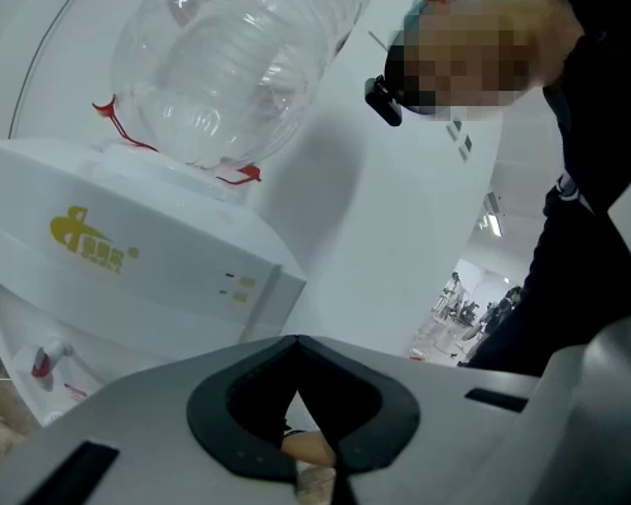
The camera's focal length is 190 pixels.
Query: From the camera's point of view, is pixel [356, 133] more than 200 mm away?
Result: Yes
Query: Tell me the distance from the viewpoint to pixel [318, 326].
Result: I'd say 547 mm.
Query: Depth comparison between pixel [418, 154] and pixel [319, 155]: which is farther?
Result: Pixel [418, 154], it's more distant.
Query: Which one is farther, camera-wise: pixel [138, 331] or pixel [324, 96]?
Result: Pixel [324, 96] sits farther back.
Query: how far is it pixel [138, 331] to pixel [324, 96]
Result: Best guess: 470 mm.
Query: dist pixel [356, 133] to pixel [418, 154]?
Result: Best guess: 231 mm.
